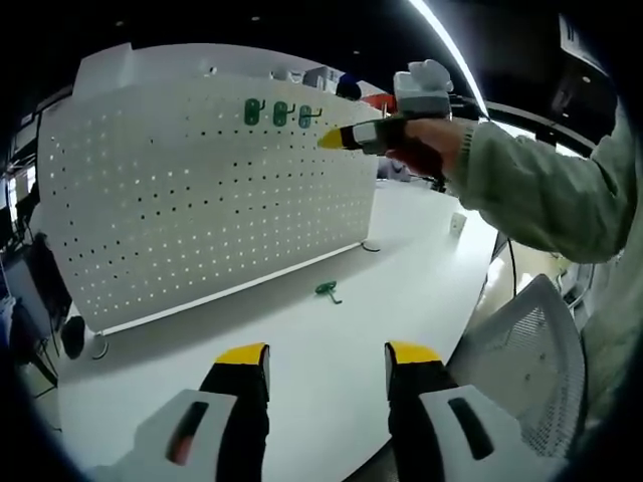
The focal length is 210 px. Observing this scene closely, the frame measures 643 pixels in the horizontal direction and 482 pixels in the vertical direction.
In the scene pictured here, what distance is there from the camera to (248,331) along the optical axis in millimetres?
294

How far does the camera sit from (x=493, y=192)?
15.4cm

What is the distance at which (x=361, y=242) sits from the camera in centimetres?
60.4

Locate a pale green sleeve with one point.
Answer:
(548, 191)

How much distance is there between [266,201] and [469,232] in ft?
2.914

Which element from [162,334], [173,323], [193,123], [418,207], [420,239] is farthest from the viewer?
[418,207]

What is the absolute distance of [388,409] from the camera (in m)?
0.194

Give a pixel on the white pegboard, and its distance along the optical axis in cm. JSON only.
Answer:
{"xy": [206, 196], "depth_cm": 27.6}

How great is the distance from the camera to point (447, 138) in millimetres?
173

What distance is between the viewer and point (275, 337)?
0.291m

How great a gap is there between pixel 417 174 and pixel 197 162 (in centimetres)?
30.0

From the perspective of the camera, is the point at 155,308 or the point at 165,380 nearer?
the point at 165,380

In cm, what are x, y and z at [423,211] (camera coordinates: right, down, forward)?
(52.2, -18.0, 103.1)

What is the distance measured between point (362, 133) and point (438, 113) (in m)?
0.096

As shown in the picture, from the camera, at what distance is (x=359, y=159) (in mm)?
465

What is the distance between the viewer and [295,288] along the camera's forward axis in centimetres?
40.4

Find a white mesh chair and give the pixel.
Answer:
[527,362]

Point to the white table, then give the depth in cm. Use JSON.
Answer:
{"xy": [332, 351], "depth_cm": 27.7}

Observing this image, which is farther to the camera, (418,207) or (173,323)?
(418,207)

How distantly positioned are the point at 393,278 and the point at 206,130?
456 mm

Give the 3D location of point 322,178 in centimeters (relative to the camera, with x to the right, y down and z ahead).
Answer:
(-0.5, -13.5, 41.4)
